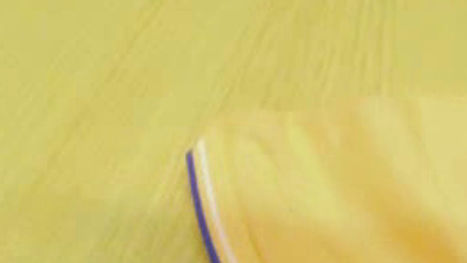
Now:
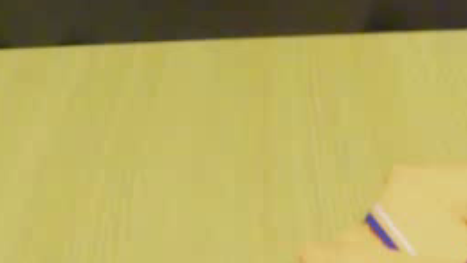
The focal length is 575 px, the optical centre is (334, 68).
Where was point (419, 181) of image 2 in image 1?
out of view
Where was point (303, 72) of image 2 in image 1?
out of view
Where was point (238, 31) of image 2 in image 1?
out of view
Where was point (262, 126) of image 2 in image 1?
out of view
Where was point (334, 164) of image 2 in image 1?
out of view
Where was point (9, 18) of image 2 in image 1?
out of view
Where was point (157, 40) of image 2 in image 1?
out of view
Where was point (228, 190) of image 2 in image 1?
out of view
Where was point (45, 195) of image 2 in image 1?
out of view
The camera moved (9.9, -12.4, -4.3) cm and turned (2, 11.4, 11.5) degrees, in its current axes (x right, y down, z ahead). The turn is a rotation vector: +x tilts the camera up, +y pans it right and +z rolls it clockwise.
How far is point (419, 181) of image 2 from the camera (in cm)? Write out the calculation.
Same point in image 1: out of view, so can't triangulate
Depth ≈ 37.2 cm
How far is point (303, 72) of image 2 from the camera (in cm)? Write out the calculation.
Same point in image 1: out of view, so can't triangulate
Depth ≈ 47.9 cm
